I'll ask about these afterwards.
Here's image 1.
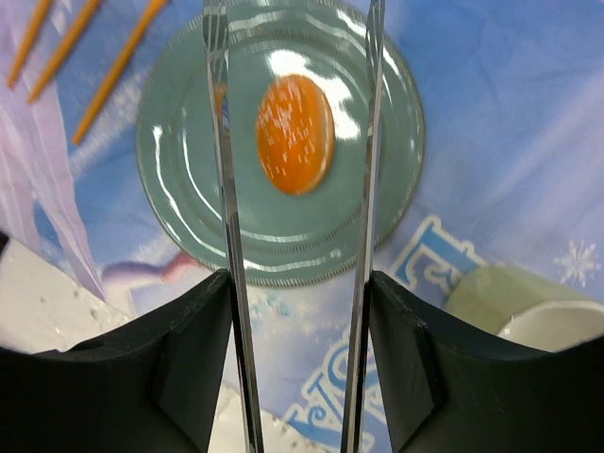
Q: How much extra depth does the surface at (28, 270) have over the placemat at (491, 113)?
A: 6.9 cm
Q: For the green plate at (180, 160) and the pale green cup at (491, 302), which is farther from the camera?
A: the green plate
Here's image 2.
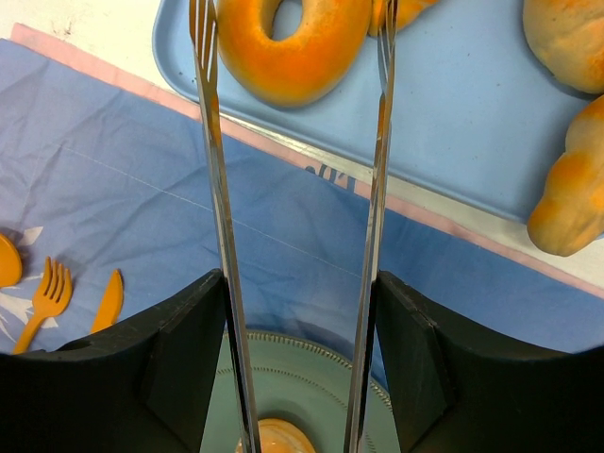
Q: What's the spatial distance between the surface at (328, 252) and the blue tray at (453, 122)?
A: 11.1 cm
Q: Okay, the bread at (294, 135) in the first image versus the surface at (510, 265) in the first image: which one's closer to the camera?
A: the bread at (294, 135) in the first image
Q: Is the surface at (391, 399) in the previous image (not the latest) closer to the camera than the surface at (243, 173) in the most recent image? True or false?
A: true
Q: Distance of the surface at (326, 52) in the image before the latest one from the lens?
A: 27.3 cm
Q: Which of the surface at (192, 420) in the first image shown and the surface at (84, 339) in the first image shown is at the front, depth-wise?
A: the surface at (192, 420) in the first image shown
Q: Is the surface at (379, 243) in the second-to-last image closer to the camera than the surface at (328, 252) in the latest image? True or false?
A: false
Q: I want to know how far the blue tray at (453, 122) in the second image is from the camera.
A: 22.6 cm
